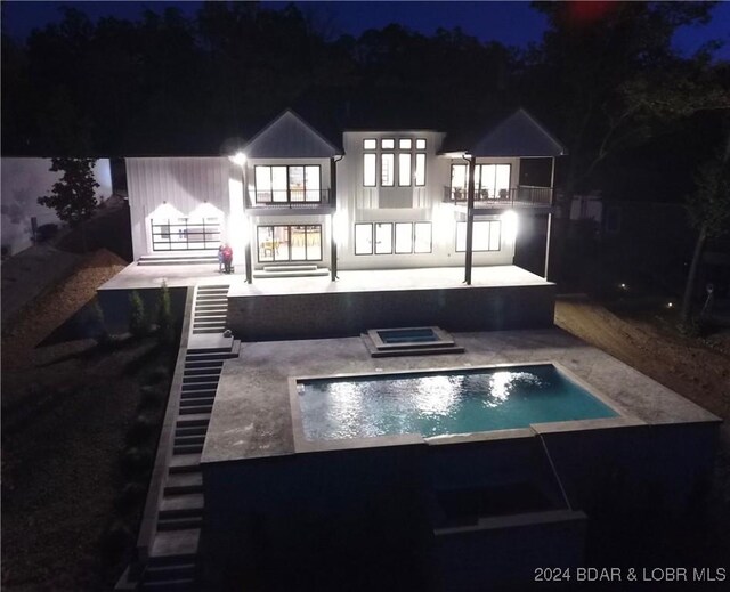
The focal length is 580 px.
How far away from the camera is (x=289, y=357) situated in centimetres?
1817

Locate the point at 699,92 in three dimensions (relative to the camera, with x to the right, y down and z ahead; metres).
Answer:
(13.08, -7.93, 22.67)

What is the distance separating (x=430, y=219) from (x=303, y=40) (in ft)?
77.0

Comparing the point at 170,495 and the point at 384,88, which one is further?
the point at 384,88

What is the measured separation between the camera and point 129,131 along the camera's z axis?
86.4 feet

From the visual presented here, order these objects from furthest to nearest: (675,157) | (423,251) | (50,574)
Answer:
(675,157), (423,251), (50,574)

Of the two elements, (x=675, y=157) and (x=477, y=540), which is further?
(x=675, y=157)

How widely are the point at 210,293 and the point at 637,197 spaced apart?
25787 millimetres

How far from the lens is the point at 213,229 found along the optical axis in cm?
2531

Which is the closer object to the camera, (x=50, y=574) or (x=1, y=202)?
(x=50, y=574)

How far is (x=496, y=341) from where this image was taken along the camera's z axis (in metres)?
19.9

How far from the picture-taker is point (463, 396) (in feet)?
51.4

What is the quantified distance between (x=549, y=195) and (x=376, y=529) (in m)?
15.3

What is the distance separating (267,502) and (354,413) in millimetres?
3168

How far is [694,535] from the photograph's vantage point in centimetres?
1327

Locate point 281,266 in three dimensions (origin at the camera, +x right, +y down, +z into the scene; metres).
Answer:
(-3.40, -1.20, 23.53)

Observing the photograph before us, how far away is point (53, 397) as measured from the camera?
16.0 metres

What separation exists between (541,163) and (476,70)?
33.2 feet

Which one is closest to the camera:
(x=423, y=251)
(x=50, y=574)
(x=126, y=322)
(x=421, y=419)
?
(x=50, y=574)

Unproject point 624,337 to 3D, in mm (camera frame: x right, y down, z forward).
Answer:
(10058, 1592, 22500)

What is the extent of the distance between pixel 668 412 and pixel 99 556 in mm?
13277

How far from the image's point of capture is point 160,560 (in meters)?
11.7

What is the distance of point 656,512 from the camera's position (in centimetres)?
1362
